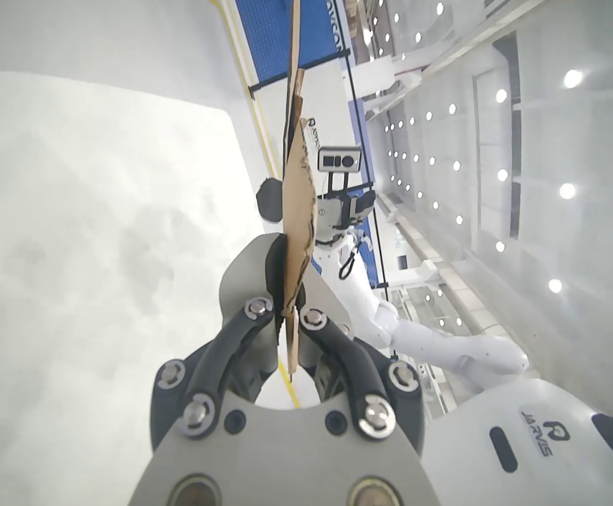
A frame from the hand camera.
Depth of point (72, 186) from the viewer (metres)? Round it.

0.2

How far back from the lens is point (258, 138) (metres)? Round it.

2.8

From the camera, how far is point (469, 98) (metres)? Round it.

4.7

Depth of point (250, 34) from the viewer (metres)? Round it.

2.5

